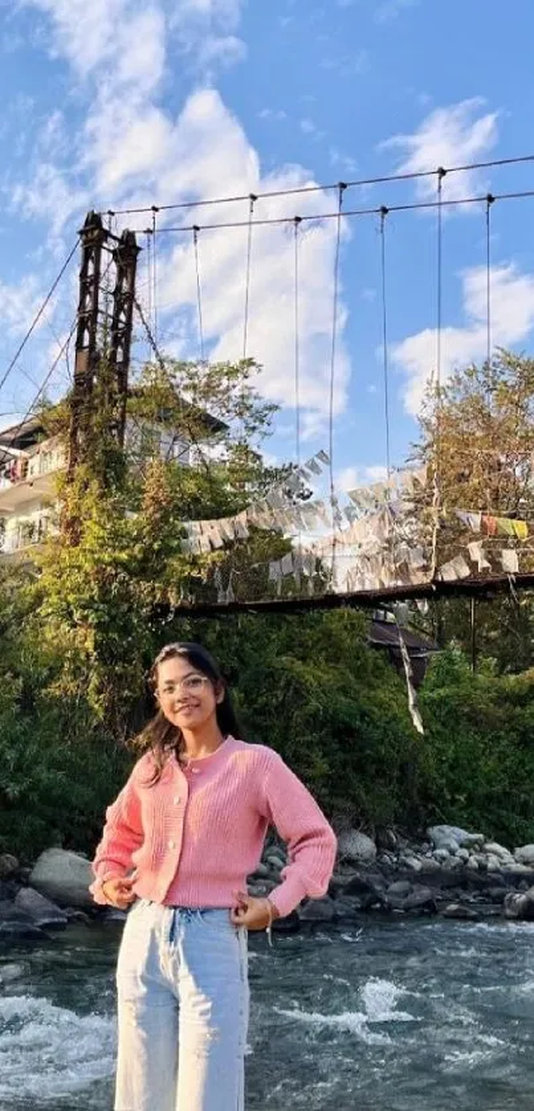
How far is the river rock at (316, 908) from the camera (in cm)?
1045.3
